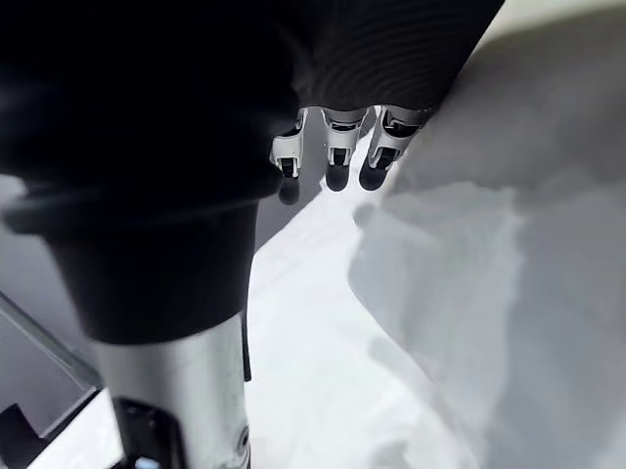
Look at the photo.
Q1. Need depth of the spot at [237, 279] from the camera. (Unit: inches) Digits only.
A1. 2.5

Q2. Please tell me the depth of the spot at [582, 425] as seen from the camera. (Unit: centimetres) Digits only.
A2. 10.3

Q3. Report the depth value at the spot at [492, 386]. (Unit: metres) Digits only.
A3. 0.129

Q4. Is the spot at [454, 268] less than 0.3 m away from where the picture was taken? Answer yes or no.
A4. yes

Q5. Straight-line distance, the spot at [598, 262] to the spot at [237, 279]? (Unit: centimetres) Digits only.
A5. 14.1

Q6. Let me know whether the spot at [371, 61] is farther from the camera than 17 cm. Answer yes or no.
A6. no

